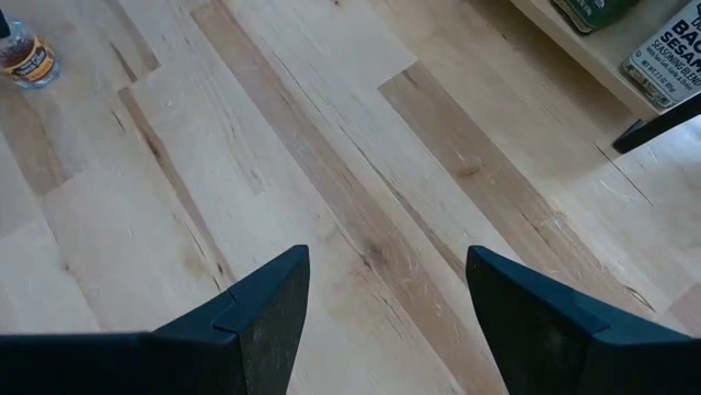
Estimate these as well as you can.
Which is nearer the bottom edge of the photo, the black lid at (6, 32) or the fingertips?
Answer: the fingertips
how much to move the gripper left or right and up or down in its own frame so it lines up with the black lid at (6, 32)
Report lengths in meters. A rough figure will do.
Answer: 0.27 to the left; 0.08 up
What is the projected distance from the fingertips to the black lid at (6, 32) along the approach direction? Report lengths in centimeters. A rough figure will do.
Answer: 19
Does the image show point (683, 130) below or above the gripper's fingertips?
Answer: above
